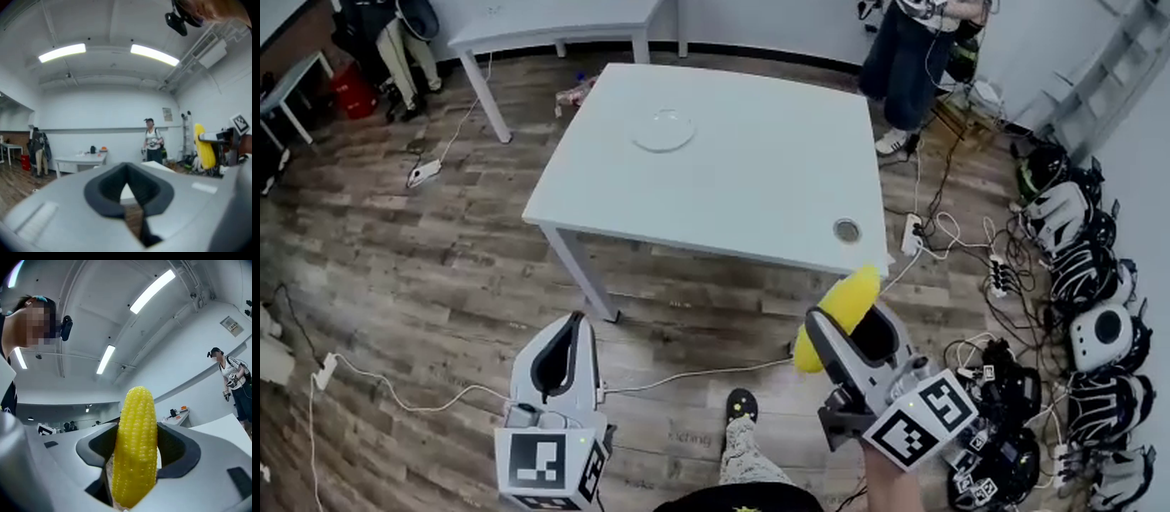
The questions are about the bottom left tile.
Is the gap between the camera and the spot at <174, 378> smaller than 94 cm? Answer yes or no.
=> no
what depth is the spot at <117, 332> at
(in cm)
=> Around 207.3 cm.
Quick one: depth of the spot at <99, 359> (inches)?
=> Its depth is about 97.8 in.
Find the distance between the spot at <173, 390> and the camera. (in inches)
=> The depth is 77.1 in.
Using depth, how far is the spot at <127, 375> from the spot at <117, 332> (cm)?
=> Somewhere around 206.6 cm.
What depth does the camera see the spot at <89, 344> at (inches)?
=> The depth is 87.5 in.
